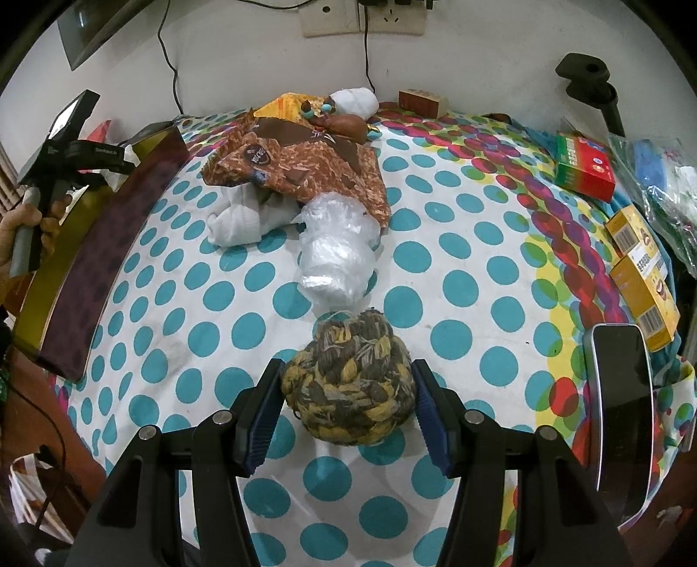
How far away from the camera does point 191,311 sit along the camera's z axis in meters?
0.169

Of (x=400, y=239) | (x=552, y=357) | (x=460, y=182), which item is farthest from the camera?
(x=460, y=182)

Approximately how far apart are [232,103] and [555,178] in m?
0.520

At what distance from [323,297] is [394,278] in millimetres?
55

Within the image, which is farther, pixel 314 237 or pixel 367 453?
pixel 314 237

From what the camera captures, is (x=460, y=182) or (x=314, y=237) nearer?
(x=314, y=237)

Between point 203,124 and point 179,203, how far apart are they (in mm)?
263

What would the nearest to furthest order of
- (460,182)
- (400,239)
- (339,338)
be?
(339,338) < (400,239) < (460,182)

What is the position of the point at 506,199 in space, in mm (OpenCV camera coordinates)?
(141, -87, 197)

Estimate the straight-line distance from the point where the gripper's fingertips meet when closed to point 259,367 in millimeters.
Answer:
54

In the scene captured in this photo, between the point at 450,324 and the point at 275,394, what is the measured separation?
0.104m

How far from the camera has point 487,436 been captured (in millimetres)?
63

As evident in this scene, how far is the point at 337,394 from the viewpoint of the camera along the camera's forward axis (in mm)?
88

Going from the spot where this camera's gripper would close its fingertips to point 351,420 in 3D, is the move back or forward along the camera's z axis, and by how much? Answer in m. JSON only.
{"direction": "back", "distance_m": 0.043}

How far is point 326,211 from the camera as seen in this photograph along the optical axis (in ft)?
0.481

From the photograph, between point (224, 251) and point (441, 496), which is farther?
point (224, 251)

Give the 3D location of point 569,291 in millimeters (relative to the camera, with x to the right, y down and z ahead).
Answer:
(163, -4, 148)

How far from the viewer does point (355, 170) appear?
7.78 inches

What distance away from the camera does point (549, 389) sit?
0.390 ft

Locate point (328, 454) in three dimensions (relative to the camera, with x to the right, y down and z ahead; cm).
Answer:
(-1.0, 8.0, 11.9)

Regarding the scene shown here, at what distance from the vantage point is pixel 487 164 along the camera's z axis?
0.736 feet

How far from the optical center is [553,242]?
17.0 cm

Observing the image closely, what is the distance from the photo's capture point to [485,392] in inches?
4.94

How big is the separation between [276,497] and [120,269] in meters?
0.259

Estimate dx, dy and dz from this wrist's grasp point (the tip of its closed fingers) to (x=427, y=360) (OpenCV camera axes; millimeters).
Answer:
(42, -2, 10)

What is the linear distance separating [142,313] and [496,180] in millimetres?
338

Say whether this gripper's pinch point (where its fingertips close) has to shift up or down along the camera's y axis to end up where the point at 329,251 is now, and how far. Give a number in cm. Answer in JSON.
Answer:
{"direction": "up", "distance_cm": 6.0}
